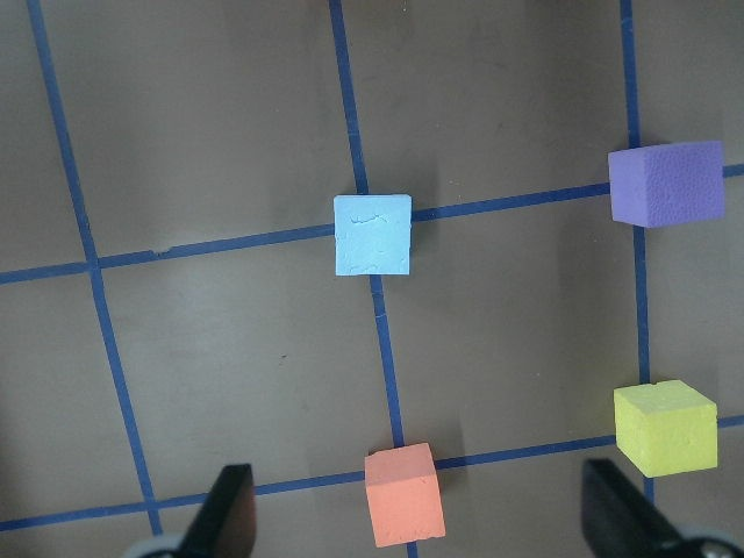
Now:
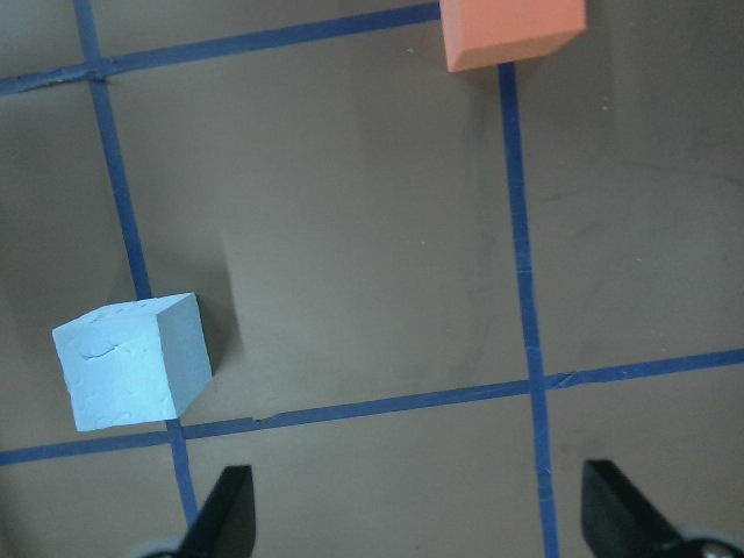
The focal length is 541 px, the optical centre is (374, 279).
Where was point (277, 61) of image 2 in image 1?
out of view
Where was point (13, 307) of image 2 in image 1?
out of view
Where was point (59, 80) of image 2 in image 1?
out of view
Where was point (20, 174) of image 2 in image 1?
out of view
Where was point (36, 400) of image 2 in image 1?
out of view
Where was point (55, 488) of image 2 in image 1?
out of view
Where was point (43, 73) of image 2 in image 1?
out of view
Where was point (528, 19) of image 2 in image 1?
out of view
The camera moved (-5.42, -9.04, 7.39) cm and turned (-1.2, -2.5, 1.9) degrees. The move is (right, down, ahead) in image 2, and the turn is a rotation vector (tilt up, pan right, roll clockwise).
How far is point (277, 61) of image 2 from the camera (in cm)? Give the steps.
Same point in image 1: out of view, so can't triangulate
Depth by eye ≈ 35.9 cm
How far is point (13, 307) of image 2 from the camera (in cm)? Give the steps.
Same point in image 1: out of view, so can't triangulate
Depth by eye ≈ 40.0 cm
